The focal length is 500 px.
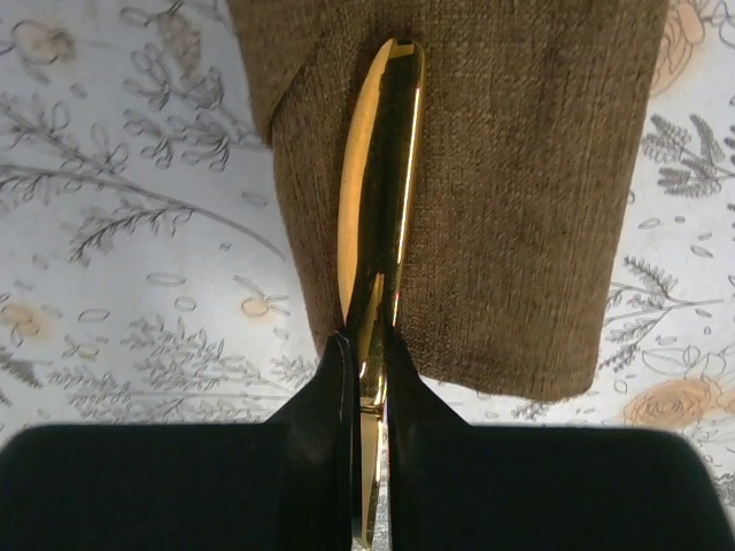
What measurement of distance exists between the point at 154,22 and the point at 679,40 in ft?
0.391

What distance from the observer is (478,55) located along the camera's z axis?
105mm

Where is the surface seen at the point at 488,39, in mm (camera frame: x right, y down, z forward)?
(26, -50, 104)

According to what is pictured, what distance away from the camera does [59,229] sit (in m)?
0.143

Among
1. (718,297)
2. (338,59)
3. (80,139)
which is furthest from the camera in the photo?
(718,297)

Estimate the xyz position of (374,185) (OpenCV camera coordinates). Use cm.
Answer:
(0.2, -2.0, 11.1)

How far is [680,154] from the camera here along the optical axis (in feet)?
0.429

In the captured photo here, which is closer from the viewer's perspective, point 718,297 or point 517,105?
point 517,105

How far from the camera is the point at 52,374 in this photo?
0.184 meters

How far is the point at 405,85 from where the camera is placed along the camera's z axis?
0.339 feet

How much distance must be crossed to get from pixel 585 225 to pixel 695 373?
0.393ft

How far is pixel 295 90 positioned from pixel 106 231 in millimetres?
74

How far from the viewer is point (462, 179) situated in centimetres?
11.8

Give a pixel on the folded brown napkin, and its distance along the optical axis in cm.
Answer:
(524, 172), 11.5 cm

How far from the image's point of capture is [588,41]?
10.3cm

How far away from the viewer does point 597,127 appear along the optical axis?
0.360 ft

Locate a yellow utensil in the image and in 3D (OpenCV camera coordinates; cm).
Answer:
(380,172), at (0.3, -2.3, 11.0)

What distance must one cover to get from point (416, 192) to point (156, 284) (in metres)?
0.090

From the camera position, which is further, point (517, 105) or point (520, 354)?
point (520, 354)
